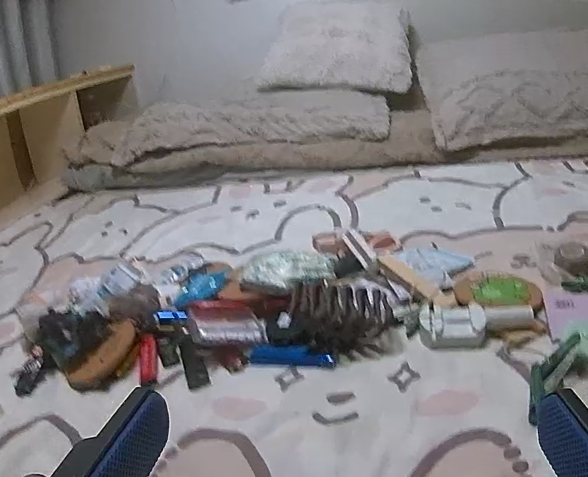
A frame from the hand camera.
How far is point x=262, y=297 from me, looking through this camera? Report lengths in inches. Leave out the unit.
18.0
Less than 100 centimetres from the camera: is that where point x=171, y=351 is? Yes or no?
Yes.
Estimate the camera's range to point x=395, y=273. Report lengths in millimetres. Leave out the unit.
453
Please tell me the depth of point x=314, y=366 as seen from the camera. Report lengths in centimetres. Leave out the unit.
37.8
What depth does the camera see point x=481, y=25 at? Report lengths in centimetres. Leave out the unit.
111.4
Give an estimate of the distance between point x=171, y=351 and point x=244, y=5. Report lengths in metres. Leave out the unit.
1.163
